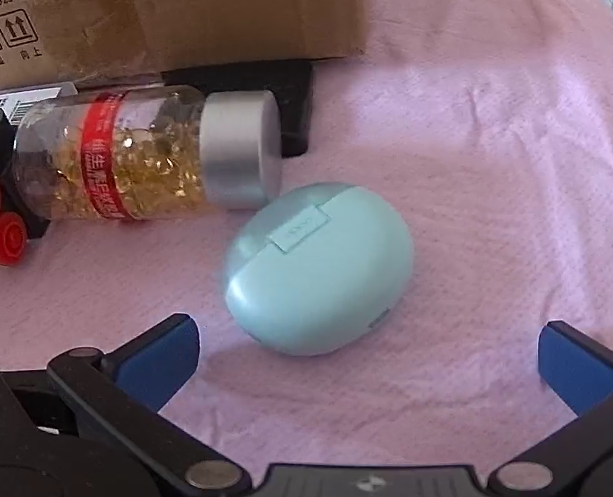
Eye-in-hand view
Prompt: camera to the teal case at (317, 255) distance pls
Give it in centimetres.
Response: About 14.4 cm from the camera.

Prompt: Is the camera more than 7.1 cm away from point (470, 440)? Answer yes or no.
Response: Yes.

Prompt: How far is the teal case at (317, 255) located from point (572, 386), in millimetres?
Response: Best guess: 75 mm.

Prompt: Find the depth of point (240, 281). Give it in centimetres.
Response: Its depth is about 14.6 cm.

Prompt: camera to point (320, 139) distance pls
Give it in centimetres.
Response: Somewhere near 20.3 cm.

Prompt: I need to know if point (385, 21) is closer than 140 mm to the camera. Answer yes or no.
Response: No.

